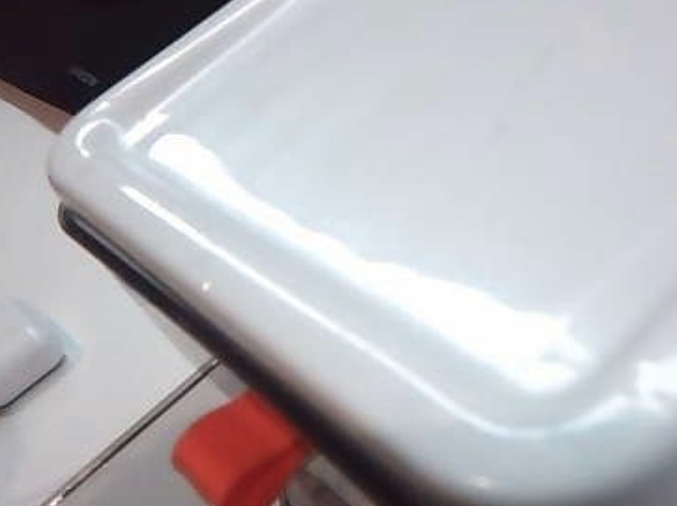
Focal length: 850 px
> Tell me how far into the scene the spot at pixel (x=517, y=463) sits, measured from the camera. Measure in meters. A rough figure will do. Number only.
0.07
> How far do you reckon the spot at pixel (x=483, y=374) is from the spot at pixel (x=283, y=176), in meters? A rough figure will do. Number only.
0.05
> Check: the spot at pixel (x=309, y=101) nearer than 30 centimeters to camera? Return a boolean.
True
